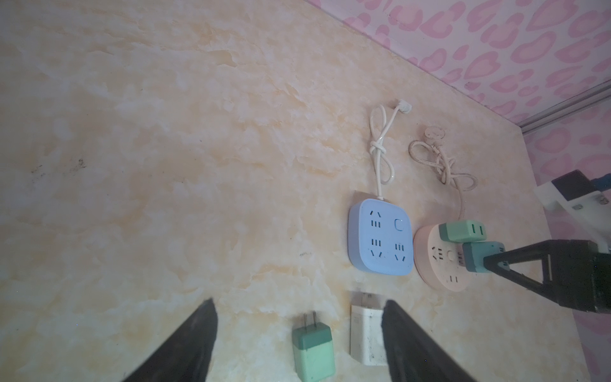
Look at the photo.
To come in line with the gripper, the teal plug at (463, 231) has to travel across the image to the left.
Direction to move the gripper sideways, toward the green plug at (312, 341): right.
